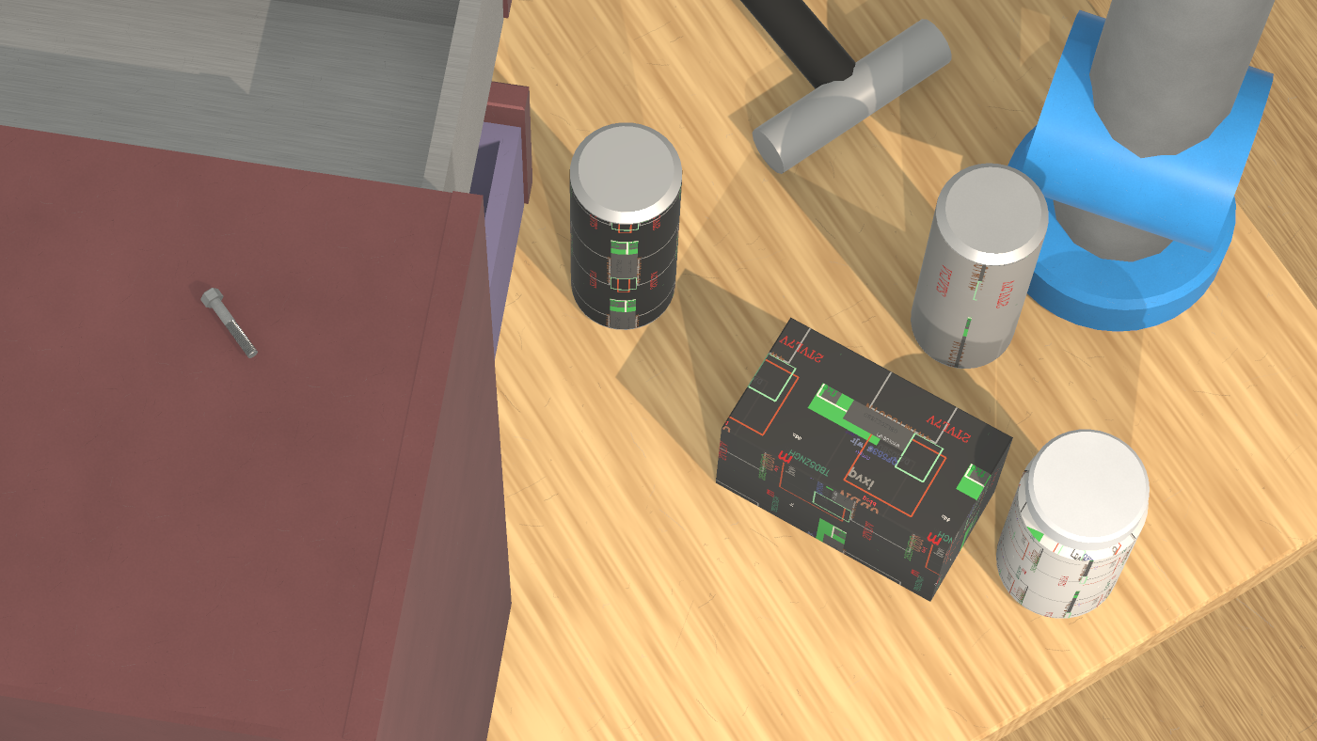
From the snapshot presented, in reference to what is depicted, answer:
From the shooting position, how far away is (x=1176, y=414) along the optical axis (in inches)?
62.53

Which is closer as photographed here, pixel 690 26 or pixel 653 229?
pixel 653 229

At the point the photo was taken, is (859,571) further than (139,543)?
Yes

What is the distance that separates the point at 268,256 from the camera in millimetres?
1109

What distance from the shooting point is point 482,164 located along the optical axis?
1.437 meters

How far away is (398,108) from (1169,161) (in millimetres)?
411

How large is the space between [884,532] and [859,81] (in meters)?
0.259

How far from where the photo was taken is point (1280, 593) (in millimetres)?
2244

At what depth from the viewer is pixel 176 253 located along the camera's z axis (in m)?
1.108

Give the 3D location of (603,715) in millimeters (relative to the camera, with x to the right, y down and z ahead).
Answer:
(-26, 166, 1522)

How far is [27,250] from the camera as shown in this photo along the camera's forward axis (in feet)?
3.634

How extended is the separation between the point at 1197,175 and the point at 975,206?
0.344 ft

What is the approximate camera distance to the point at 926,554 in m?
1.495

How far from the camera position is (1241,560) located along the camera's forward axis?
155.9 centimetres

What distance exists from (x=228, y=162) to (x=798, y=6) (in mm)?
581

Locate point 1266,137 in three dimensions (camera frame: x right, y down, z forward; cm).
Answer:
(45.8, -17.5, 238.3)

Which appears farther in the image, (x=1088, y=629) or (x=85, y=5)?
(x=1088, y=629)

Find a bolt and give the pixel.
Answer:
(228, 320)
